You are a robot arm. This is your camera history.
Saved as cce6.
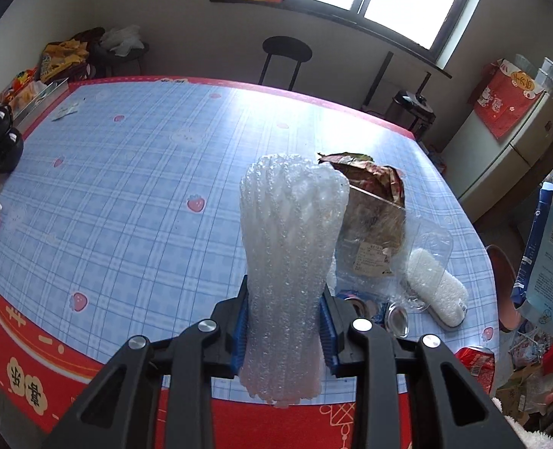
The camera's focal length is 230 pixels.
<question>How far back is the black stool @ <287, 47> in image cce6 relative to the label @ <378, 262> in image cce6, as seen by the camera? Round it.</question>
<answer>by 61cm</answer>
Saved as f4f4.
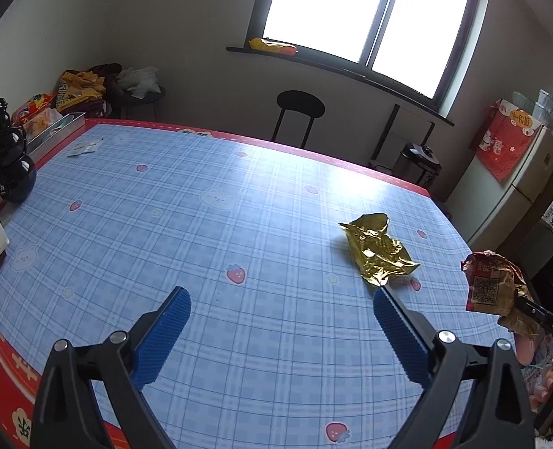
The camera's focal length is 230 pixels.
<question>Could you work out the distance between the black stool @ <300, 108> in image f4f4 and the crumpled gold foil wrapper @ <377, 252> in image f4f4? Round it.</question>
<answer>Roughly 93cm in a straight line.</answer>
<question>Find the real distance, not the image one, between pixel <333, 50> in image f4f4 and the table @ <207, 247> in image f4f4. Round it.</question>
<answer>It's about 140cm.</answer>
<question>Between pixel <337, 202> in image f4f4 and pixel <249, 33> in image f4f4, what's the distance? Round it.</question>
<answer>That's roughly 116cm.</answer>
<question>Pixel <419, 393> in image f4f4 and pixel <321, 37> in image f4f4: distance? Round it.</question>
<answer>I'd say 156cm.</answer>
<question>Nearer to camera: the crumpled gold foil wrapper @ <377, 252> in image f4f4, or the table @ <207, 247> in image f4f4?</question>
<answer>Closer: the table</answer>
